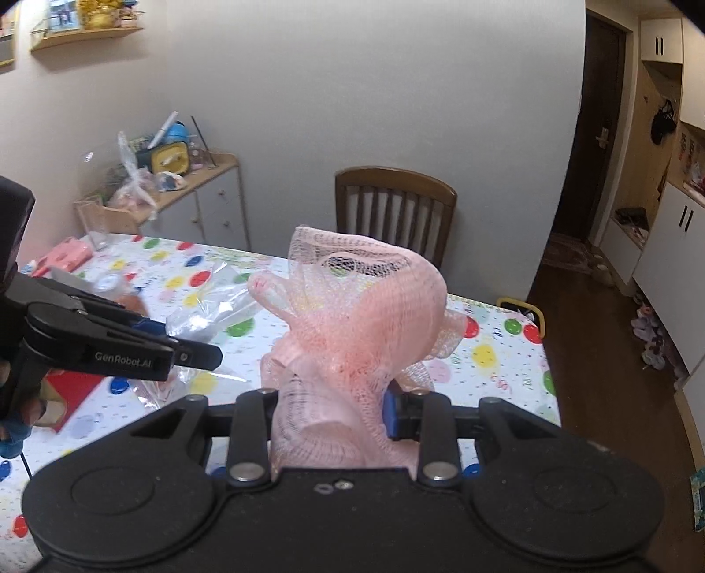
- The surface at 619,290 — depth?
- Approximately 73 inches
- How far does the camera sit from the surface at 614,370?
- Approximately 51 inches
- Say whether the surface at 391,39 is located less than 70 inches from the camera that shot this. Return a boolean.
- True
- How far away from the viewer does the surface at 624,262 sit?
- Approximately 71 inches
